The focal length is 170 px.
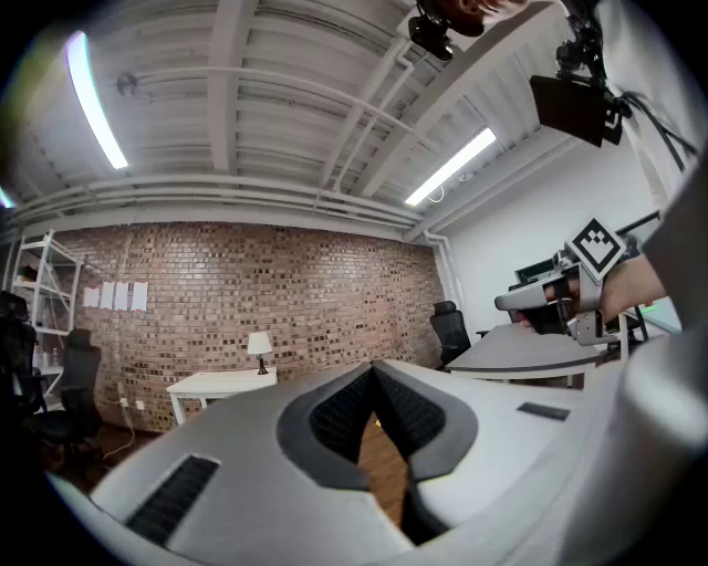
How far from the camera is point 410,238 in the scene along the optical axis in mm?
2738

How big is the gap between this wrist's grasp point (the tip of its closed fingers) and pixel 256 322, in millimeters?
1777

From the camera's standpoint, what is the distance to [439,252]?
310.8 centimetres

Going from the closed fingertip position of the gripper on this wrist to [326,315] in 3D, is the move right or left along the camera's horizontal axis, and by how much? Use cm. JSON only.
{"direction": "left", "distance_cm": 40.9}

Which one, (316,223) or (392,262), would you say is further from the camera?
(392,262)

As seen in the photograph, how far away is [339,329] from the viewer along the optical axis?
187.8 centimetres

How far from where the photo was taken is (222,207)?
1.54m

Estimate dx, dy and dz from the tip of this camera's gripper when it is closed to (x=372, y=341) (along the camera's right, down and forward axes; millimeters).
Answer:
(124, 735, 1932)

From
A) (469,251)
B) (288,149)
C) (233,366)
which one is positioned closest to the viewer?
(233,366)

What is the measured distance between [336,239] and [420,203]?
5.385ft

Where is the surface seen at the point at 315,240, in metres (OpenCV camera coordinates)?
(-0.588, -0.497, 2.056)

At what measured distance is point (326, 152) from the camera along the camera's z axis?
1.56 m

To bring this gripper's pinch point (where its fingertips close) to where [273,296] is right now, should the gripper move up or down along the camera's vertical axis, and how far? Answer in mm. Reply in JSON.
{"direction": "down", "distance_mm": 133}

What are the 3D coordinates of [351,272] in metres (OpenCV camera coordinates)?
(-0.140, -0.089, 2.177)

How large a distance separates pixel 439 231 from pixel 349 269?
6.594 ft

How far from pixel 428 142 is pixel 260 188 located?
1935 mm

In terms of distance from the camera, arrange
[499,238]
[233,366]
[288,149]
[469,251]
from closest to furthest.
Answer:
[233,366] → [288,149] → [499,238] → [469,251]

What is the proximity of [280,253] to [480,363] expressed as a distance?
80.90 inches

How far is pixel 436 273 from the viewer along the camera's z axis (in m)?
3.10

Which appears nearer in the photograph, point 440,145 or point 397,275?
point 440,145

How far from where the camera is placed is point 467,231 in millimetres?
2537

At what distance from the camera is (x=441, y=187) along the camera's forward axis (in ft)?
7.42

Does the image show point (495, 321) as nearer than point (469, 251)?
Yes

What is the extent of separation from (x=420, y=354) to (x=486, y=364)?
5.854 feet

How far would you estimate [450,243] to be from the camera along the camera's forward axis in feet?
9.27

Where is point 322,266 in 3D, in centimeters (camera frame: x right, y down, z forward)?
(-48.3, -15.1, 200.4)

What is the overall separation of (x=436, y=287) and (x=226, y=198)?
3419 mm
